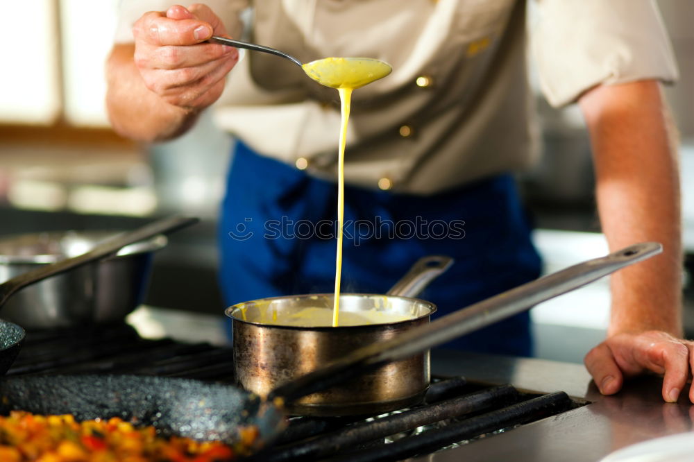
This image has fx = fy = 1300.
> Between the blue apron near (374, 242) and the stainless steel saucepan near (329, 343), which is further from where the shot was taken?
The blue apron
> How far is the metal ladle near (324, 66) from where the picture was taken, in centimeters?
111cm
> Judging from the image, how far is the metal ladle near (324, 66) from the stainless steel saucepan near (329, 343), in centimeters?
29cm
